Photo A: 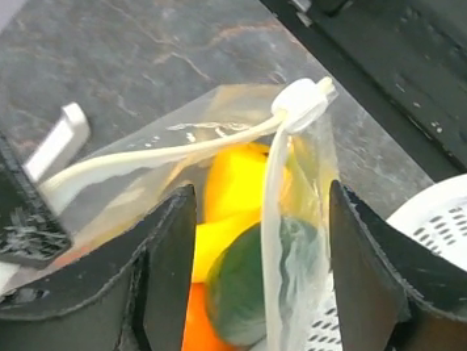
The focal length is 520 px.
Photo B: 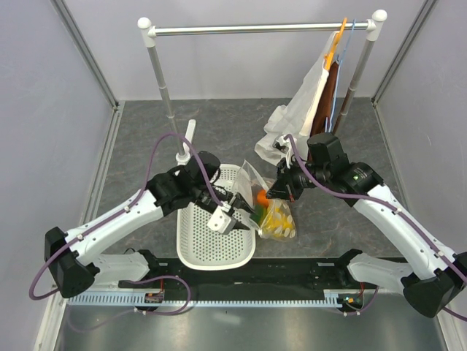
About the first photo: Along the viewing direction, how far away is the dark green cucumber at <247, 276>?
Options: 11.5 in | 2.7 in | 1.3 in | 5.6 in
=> 11.5 in
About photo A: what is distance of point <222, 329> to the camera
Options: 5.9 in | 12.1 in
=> 12.1 in
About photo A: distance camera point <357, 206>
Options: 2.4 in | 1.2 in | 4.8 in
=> 4.8 in
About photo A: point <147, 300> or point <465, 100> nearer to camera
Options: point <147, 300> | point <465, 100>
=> point <147, 300>
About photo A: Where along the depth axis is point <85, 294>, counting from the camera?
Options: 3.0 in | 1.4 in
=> 3.0 in
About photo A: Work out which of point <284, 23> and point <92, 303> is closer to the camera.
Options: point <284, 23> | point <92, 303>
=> point <92, 303>
